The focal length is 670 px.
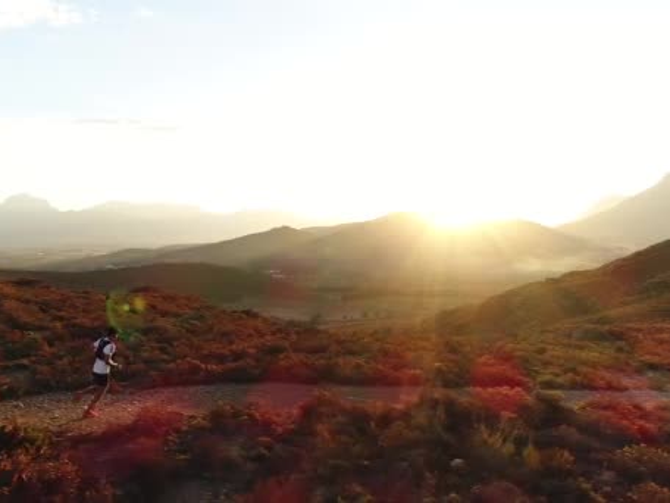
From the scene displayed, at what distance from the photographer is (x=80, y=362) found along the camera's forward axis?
21693 millimetres

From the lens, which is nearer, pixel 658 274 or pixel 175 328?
pixel 175 328

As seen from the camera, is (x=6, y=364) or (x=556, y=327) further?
(x=556, y=327)

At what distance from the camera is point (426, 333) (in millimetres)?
51495

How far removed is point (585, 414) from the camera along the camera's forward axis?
54.2ft

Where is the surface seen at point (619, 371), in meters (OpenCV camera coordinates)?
(11.05, 4.67, 26.91)

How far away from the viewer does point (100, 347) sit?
54.1 feet

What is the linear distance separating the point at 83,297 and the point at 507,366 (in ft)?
83.7

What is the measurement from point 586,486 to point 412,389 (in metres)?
8.52

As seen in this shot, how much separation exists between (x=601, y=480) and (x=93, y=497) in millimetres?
9600

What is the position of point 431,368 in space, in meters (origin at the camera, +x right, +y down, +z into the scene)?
(3.26, 3.99, 23.14)

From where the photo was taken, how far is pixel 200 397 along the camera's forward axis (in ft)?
62.1

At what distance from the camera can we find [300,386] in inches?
820

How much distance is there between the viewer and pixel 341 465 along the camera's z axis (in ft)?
43.8

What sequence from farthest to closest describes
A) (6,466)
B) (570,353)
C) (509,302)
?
(509,302)
(570,353)
(6,466)

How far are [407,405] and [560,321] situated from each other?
131 feet

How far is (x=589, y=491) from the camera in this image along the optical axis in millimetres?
12664

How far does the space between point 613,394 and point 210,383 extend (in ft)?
42.1

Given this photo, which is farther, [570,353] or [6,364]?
[570,353]

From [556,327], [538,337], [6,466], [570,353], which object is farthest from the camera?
[556,327]

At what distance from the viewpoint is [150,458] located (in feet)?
42.8

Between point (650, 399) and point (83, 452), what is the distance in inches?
676

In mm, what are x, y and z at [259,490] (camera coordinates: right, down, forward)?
(-1428, 4493, 12560)
